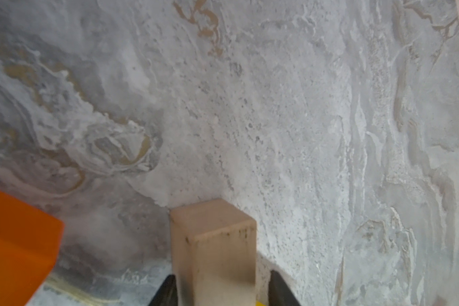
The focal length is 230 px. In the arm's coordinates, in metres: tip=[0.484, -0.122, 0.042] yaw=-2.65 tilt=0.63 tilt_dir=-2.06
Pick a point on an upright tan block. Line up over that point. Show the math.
Upright tan block: pixel (214, 244)
Where the gripper would land: (223, 281)
Offset right in the image: about -0.007 m
Offset up in the image: about 0.020 m
Image right, in the arm's axes = (cos(yaw), sin(yaw)) = (cos(-2.65), sin(-2.65)) = (-0.882, -0.472)
Image up, in the arm's axes = (-sin(yaw), cos(yaw)) = (0.472, -0.882)
Move = offset right * image right + offset up * image up = -0.007 * (-0.882, -0.472) + 0.020 * (0.472, -0.882) = (0.016, -0.014) m
New position = tip + move = (0.484, -0.122) + (0.016, -0.014) = (0.500, -0.136) m
Distance to move = sqrt(0.016^2 + (-0.014)^2) = 0.021 m
Lined up to begin with (within 0.02 m)? 0.021 >= 0.02, so no
